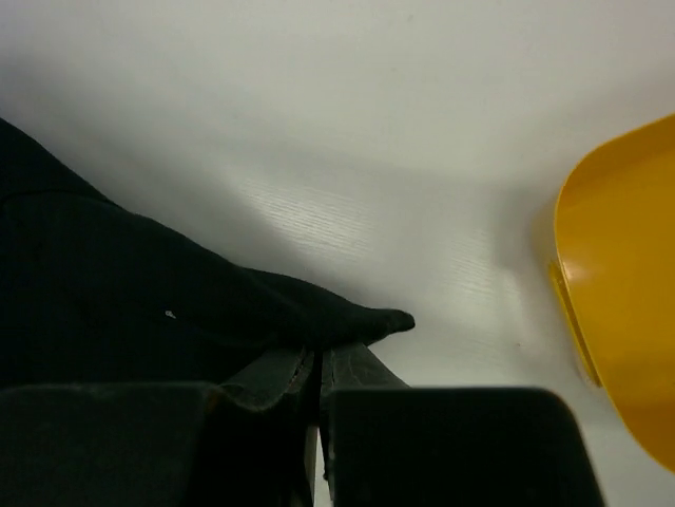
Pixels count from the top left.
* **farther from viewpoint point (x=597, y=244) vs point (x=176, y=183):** Point (x=176, y=183).
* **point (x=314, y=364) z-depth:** 0.09 meters.
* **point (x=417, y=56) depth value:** 0.40 meters.
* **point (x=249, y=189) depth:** 0.42 meters.
